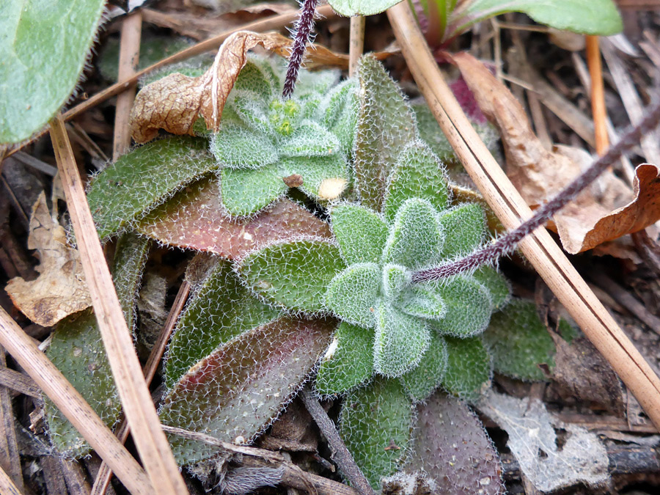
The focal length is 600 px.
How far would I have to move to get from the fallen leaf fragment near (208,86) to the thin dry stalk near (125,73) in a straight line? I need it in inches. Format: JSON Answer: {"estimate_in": 0.4}
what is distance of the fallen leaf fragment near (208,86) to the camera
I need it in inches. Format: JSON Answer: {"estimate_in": 1.4}
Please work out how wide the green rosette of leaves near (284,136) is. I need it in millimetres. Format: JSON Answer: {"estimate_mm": 11}
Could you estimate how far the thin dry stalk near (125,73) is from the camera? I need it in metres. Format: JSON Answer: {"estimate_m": 0.040}
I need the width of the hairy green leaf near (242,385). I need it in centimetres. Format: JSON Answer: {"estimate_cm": 0.5}
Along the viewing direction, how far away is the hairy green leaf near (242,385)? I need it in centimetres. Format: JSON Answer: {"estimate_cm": 3.3}
